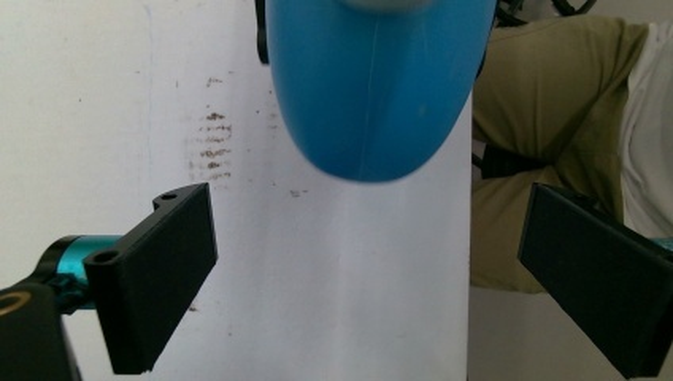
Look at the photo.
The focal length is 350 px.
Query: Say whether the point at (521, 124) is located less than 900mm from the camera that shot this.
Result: Yes
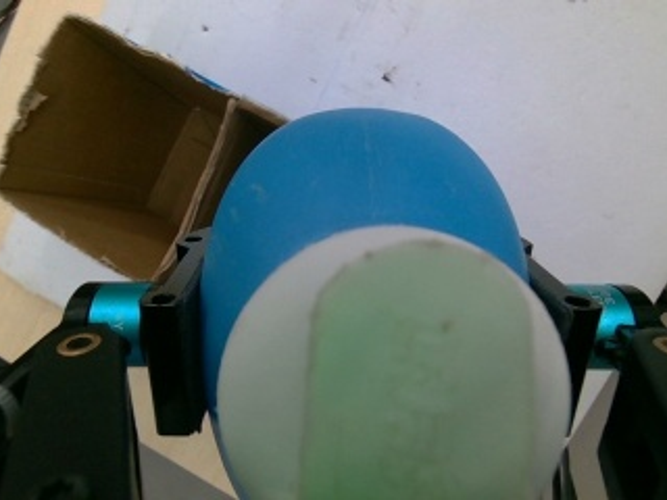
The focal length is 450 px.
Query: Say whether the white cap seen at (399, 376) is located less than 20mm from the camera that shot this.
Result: No
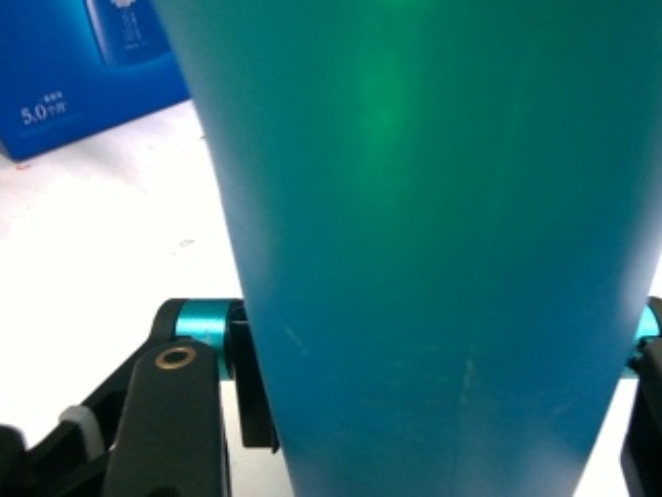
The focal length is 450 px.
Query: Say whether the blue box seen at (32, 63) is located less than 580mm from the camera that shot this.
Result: Yes
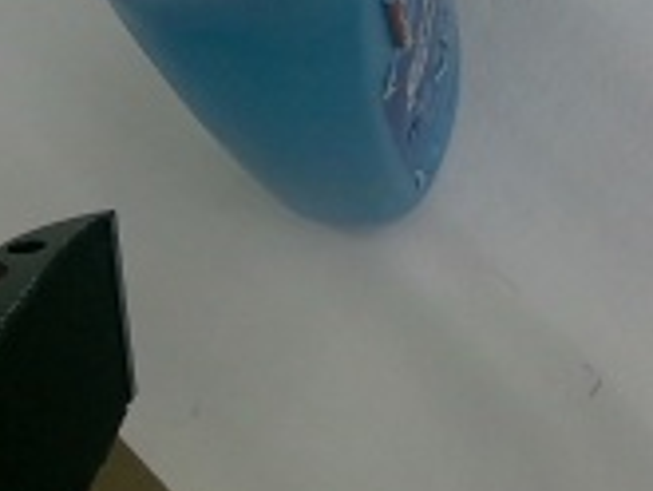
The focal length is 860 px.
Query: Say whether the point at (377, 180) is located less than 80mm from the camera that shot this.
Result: No
